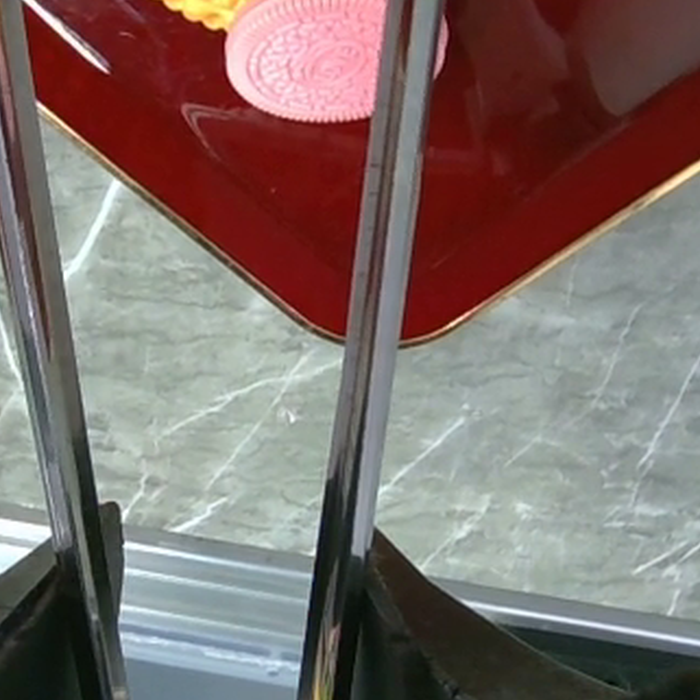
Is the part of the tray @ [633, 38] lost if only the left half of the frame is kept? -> yes
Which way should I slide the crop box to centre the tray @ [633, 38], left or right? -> right
